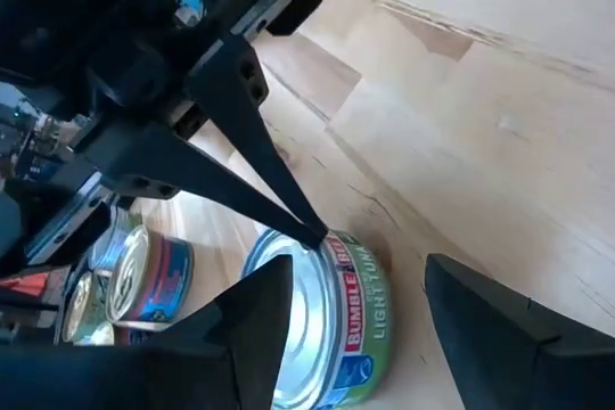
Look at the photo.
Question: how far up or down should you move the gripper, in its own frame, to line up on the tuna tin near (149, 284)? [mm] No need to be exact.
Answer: down: 106 mm

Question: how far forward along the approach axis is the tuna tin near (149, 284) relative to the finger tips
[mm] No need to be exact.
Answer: about 165 mm

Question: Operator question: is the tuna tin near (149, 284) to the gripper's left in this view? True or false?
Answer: true

